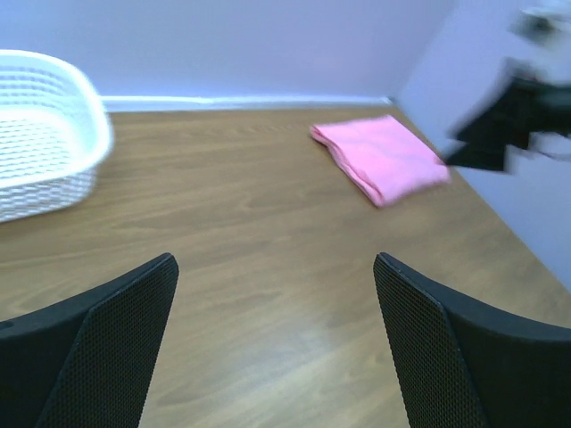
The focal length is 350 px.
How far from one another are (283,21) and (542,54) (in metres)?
0.517

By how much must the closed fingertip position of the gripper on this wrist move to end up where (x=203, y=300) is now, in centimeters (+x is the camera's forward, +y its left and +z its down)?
(27.7, 9.7, 8.3)

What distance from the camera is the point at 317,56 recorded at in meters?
0.741

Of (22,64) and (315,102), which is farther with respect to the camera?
(315,102)

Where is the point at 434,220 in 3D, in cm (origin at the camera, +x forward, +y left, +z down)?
(67.8, -28.4, 0.3)

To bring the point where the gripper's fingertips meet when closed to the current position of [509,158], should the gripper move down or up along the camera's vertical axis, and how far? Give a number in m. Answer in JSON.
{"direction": "up", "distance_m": 0.084}

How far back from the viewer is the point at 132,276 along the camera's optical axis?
11.4 centimetres

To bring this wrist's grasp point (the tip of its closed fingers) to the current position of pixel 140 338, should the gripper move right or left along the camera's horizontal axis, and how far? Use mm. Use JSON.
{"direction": "left", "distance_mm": 42}

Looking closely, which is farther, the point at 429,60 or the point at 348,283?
the point at 429,60

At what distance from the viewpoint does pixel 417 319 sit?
10.1 centimetres

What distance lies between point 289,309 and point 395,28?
0.682m

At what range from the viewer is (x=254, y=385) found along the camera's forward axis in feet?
1.261

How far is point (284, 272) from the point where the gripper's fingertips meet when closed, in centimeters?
34.5

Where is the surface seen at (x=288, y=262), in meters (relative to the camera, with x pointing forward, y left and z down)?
(0.503, -0.001, 0.063)

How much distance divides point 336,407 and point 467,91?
0.757m

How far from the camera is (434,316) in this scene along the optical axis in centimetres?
8.8

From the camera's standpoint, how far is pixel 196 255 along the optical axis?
460 mm

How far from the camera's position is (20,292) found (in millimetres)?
365

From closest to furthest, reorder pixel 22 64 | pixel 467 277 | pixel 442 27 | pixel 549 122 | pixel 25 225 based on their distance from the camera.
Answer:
1. pixel 549 122
2. pixel 25 225
3. pixel 22 64
4. pixel 467 277
5. pixel 442 27

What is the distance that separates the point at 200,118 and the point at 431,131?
1.955 feet

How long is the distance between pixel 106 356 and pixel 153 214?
1.345 ft

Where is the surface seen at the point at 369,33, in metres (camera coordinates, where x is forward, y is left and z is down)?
(0.758, -0.178, -0.406)

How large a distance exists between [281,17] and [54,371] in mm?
693

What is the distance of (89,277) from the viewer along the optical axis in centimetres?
39.7

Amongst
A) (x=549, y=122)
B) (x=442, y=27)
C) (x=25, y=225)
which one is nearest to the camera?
(x=549, y=122)

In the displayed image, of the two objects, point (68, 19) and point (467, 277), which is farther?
point (467, 277)

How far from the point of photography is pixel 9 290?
0.363 m
